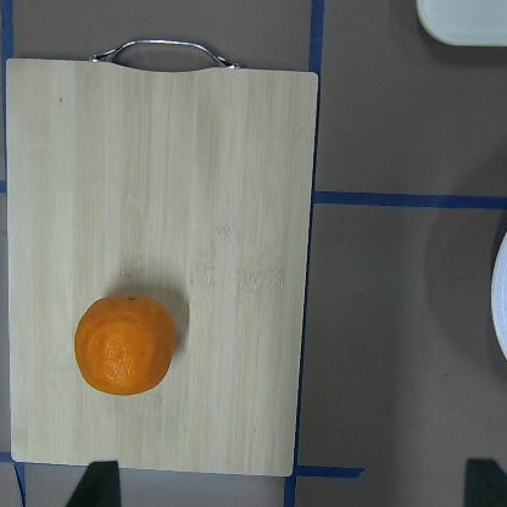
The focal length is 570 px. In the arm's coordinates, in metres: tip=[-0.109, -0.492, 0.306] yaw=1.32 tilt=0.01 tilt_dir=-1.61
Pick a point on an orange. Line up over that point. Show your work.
Orange: at (124, 335)
Going straight down, the gripper lands at: (266, 298)
Gap right in the picture ≈ -0.102 m
Gap up in the picture ≈ -0.014 m
Picture right, in the arm's axes = (cos(yaw), sin(yaw)) = (cos(1.32), sin(1.32)) = (0.248, 0.969)
Picture up, in the arm's axes = (-sin(yaw), cos(yaw)) = (-0.969, 0.248)
Move = gap right × picture right + gap up × picture up = -0.102 × (0.248, 0.969) + (-0.014) × (-0.969, 0.248) = (-0.012, -0.102) m
Target = tip + move = (-0.109, -0.492) + (-0.012, -0.102) = (-0.121, -0.594) m
Distance to move = √((-0.012)² + (-0.102)²) = 0.103 m
Lined up to begin with (within 0.02 m)? 0.103 ≥ 0.02, so no
